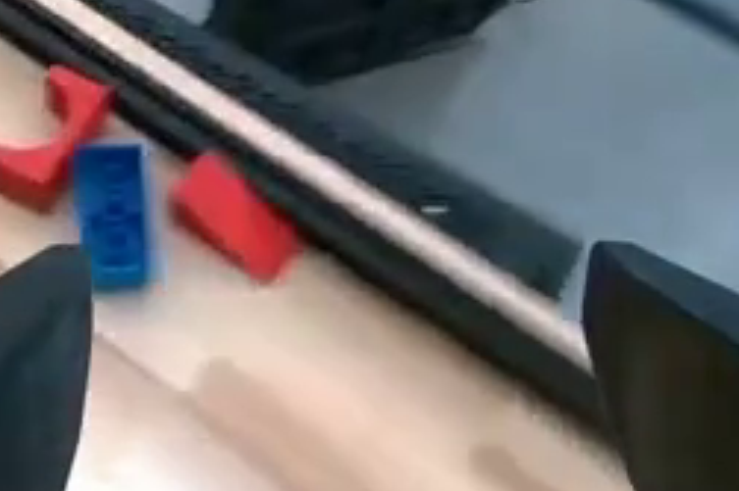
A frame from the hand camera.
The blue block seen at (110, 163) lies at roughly 442 millimeters from the camera.
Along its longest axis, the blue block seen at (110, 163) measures 68 millimeters.
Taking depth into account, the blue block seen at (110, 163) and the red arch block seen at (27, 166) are 39 millimeters apart.
